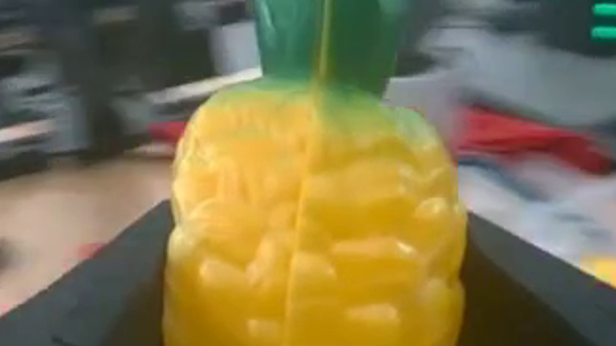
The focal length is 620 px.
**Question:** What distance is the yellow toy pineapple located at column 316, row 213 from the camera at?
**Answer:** It's 8.2 cm away.

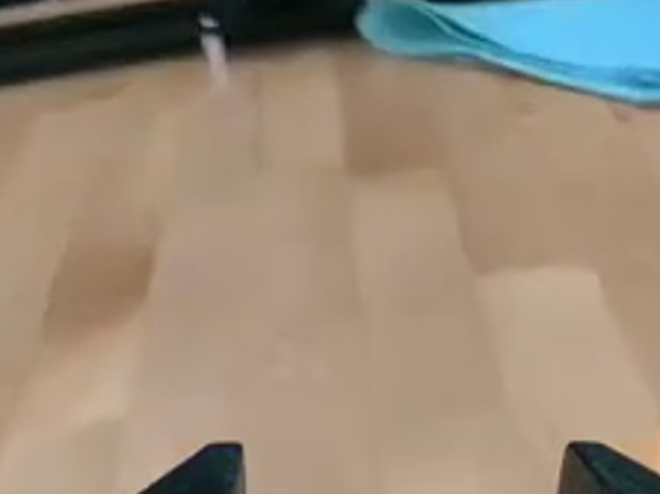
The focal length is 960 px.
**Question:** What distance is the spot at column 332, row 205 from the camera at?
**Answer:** It's 46.5 cm away.

